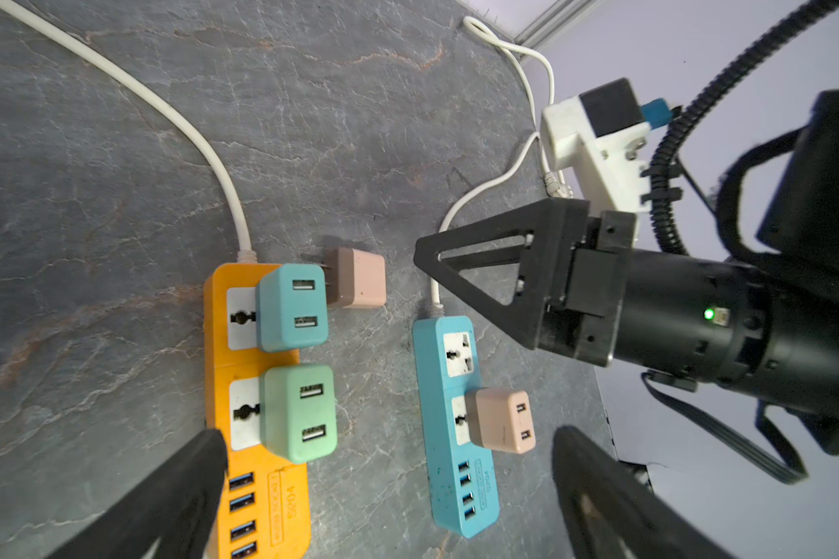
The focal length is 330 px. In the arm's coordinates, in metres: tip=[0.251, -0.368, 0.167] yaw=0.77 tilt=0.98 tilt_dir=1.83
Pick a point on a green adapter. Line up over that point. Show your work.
Green adapter: at (300, 411)
Spot straight below the gripper: (272, 426)
Gap right in the image ≈ 0.009 m
Gap up in the image ≈ 0.007 m
Image right, in the arm's axes = (cos(yaw), sin(yaw)) = (cos(0.77), sin(0.77)) = (0.718, 0.696)
Image up, in the arm's axes = (-sin(yaw), cos(yaw)) = (-0.696, 0.718)
Move = gap right × image right + gap up × image up = 0.009 × (0.718, 0.696) + 0.007 × (-0.696, 0.718) = (0.002, 0.011) m
Goal = tip + move = (0.251, -0.368) + (0.002, 0.011) = (0.253, -0.357) m
Distance to move = √(0.002² + 0.011²) = 0.011 m
Lined up to begin with (within 0.02 m)? 0.011 < 0.02, so yes
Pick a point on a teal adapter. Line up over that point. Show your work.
Teal adapter: at (293, 307)
Spot straight below the gripper: (272, 426)
Gap right in the image ≈ 0.001 m
Gap up in the image ≈ 0.052 m
Image right, in the arm's axes = (cos(yaw), sin(yaw)) = (cos(0.77), sin(0.77)) = (0.718, 0.696)
Image up, in the arm's axes = (-sin(yaw), cos(yaw)) = (-0.696, 0.718)
Move = gap right × image right + gap up × image up = 0.001 × (0.718, 0.696) + 0.052 × (-0.696, 0.718) = (-0.035, 0.038) m
Goal = tip + move = (0.251, -0.368) + (-0.035, 0.038) = (0.216, -0.330) m
Distance to move = √((-0.035)² + 0.038²) = 0.052 m
Lined up to begin with (within 0.02 m)? 0.052 ≥ 0.02, so no
